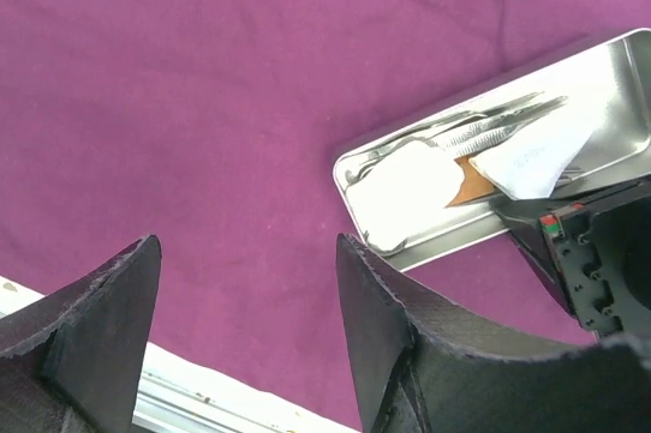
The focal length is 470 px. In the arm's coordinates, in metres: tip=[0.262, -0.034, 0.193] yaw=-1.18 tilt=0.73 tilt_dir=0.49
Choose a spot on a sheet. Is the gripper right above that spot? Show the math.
Sheet: at (192, 36)
Where the gripper would land: (280, 171)
Offset right in the image ≈ -0.061 m
Offset up in the image ≈ 0.092 m
Image right, in the arm's axes = (cos(yaw), sin(yaw)) = (cos(-1.18), sin(-1.18)) = (0.381, -0.925)
Image up, in the arm's axes = (-sin(yaw), cos(yaw)) = (0.925, 0.381)
Move = offset right × image right + offset up × image up = -0.061 × (0.381, -0.925) + 0.092 × (0.925, 0.381) = (0.062, 0.091) m
New position = tip + move = (0.262, -0.034) + (0.062, 0.091) = (0.324, 0.057) m
Length of the move = √(0.062² + 0.091²) = 0.110 m
Lined up (within 0.02 m)? 0.110 ≥ 0.02, so no
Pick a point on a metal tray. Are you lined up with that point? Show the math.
Metal tray: at (609, 72)
Where the gripper would land: (280, 171)
Offset right in the image ≈ 0.214 m
Offset up in the image ≈ 0.069 m
Image right, in the arm's axes = (cos(yaw), sin(yaw)) = (cos(-1.18), sin(-1.18)) = (0.381, -0.925)
Image up, in the arm's axes = (-sin(yaw), cos(yaw)) = (0.925, 0.381)
Move = offset right × image right + offset up × image up = 0.214 × (0.381, -0.925) + 0.069 × (0.925, 0.381) = (0.145, -0.172) m
New position = tip + move = (0.262, -0.034) + (0.145, -0.172) = (0.407, -0.206) m
Length of the move = √(0.145² + (-0.172)²) = 0.225 m
Lined up (within 0.02 m)? 0.225 ≥ 0.02, so no
